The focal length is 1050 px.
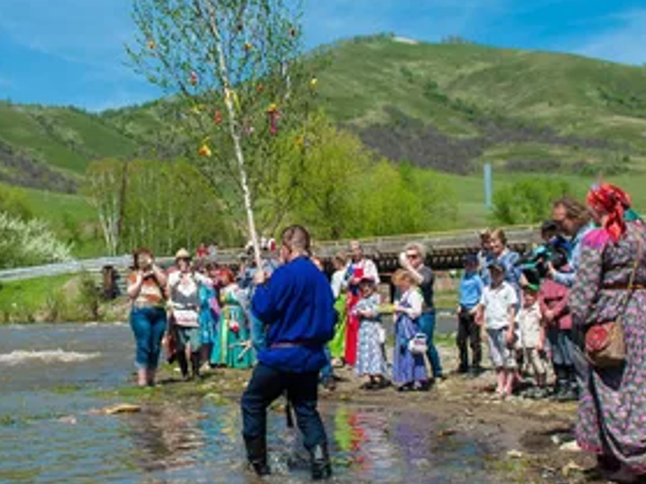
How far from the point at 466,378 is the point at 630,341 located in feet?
27.7

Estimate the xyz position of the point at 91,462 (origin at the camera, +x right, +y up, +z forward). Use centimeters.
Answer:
(-214, -203, 992)

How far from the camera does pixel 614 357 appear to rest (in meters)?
7.43

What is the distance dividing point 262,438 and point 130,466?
1.47m

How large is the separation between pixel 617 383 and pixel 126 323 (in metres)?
37.6

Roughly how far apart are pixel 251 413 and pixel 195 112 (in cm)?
1275

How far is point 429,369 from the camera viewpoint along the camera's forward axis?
51.1ft

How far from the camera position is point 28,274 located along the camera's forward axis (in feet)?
189

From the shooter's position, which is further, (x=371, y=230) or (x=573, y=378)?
(x=371, y=230)

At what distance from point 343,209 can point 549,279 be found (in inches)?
2097

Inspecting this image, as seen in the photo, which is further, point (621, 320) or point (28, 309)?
point (28, 309)

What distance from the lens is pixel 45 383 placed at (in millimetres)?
19277

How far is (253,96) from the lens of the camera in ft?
68.1

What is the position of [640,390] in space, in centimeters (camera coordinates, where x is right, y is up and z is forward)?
(226, -106, 744)

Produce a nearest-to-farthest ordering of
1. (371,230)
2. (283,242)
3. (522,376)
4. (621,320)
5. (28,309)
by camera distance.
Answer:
(621,320) → (283,242) → (522,376) → (28,309) → (371,230)

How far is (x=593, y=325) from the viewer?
24.7 ft

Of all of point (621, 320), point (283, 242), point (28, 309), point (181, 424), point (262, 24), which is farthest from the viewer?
point (28, 309)

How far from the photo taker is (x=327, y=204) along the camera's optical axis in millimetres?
63679

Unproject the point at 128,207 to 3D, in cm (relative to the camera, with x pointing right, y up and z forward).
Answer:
(-1375, 249, 7496)

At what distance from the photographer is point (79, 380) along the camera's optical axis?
1934 centimetres

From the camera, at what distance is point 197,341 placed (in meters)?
17.3

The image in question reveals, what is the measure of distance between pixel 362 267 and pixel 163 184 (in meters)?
57.8
